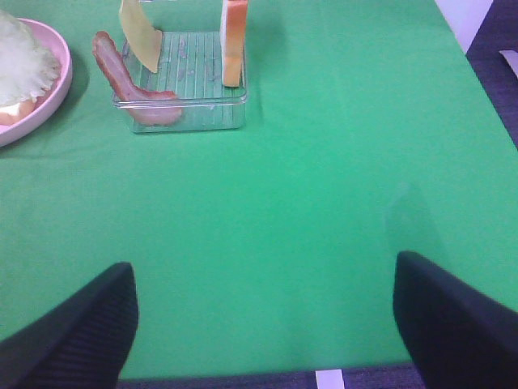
(1) The bacon strip near <108, 58> is how far from the camera? In centimetres, please.
Solution: 38.9 centimeters
(2) Is the cheese slice near <232, 28> higher or lower than the gripper's aim point in the wrist camera, and by what distance? In centimetres, please.
Solution: up by 6.8 centimeters
(3) For alignment with the cheese slice near <232, 28>, is a rightward move of the end effector required? Return a boolean.
Solution: false
(4) lateral/vertical alignment correction for the bacon strip near <108, 58>
In centimetres, please.
Solution: left by 13.7 centimeters, up by 4.1 centimeters
